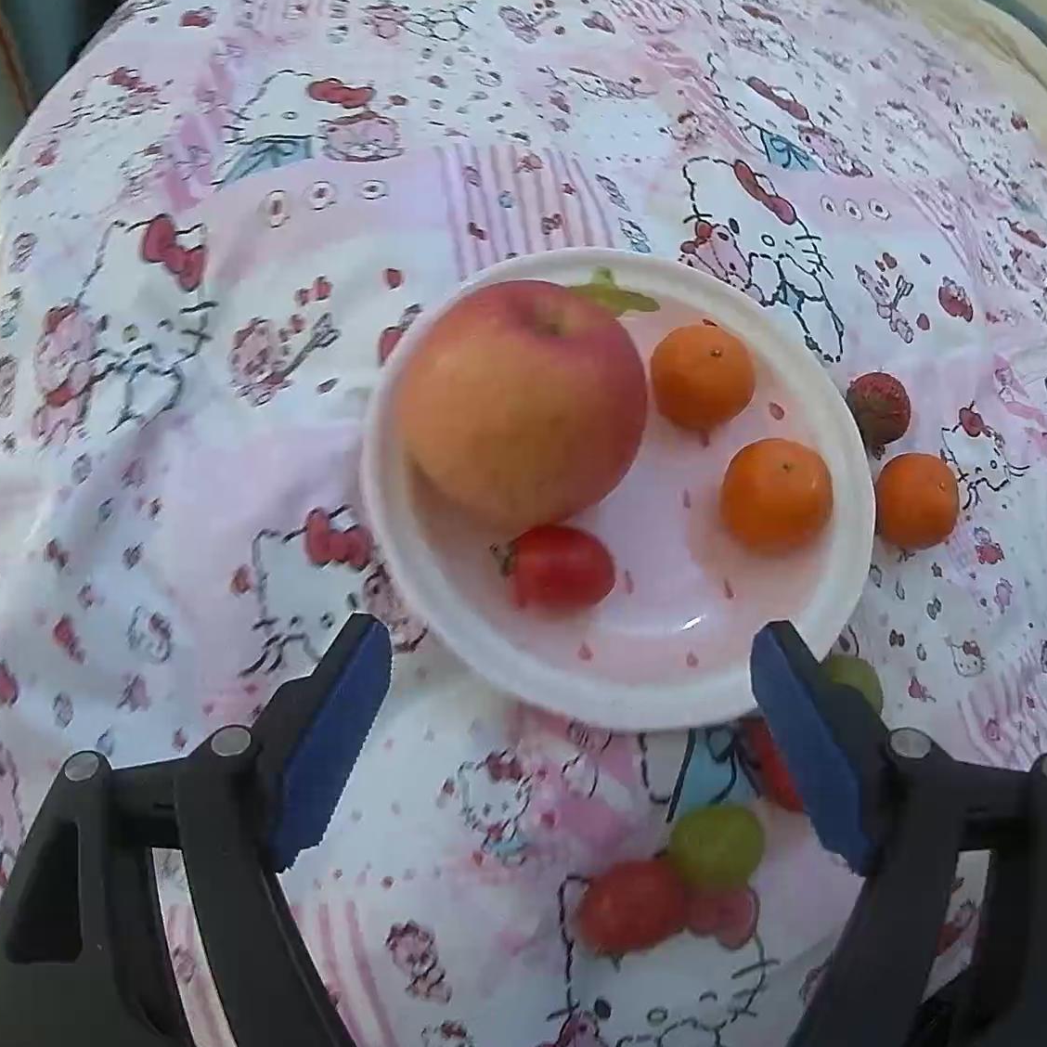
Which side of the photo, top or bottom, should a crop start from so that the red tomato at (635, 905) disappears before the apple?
bottom
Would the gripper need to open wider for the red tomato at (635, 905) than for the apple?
no
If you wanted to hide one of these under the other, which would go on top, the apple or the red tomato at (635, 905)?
the apple
